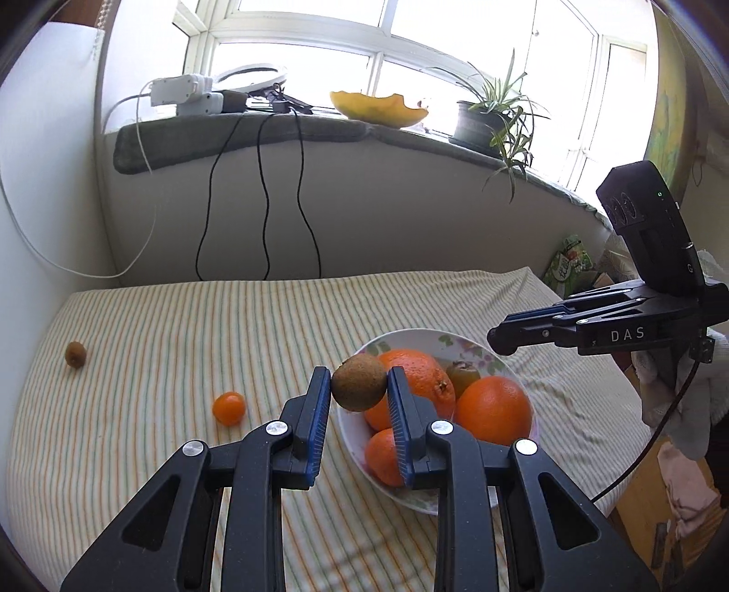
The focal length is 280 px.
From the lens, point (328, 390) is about 109 millimetres away.
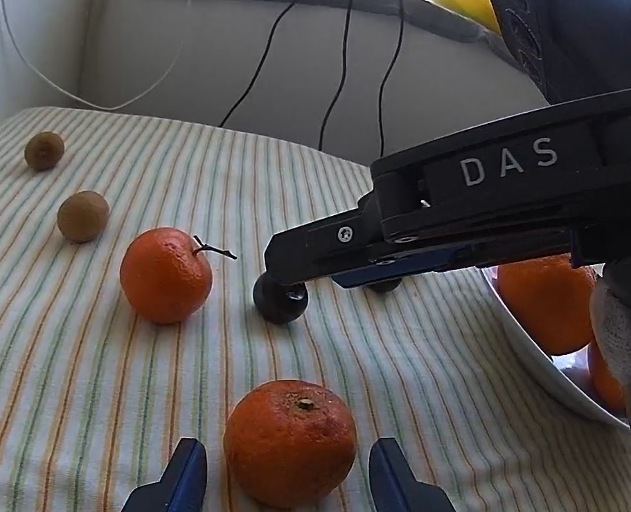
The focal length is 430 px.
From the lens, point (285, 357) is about 164 millimetres away.
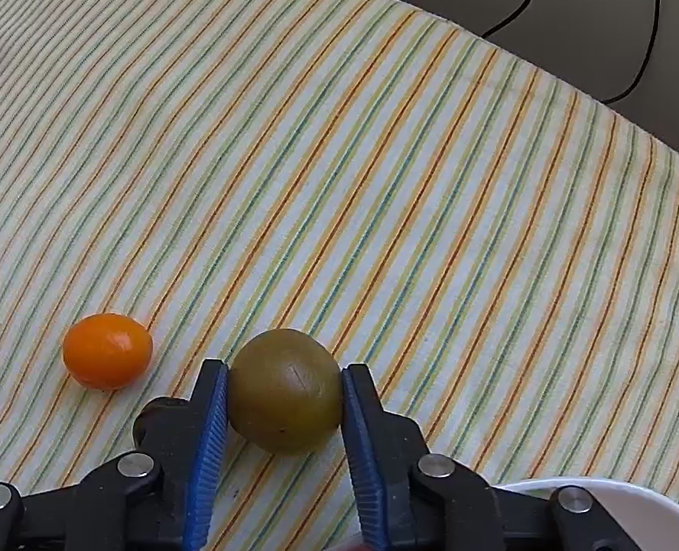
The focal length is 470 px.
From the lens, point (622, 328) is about 140 millimetres away.
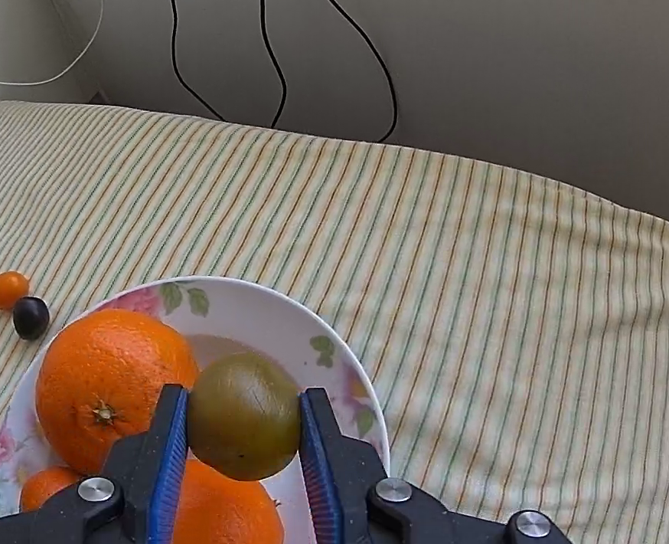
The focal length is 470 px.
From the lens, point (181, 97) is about 509 millimetres away.
